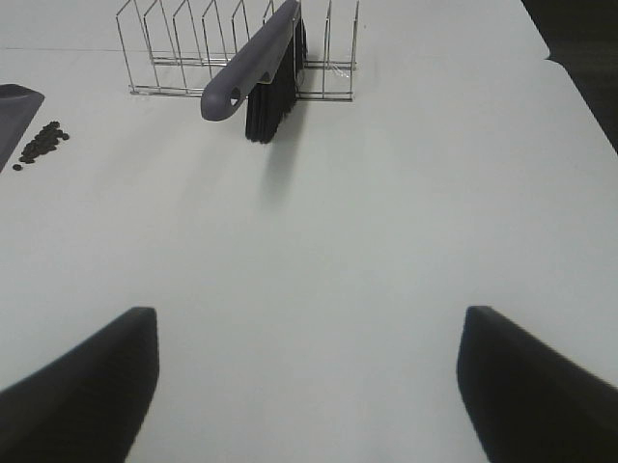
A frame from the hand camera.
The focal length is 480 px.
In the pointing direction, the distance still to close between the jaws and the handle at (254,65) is 39.2 centimeters.
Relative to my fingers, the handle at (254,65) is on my left.
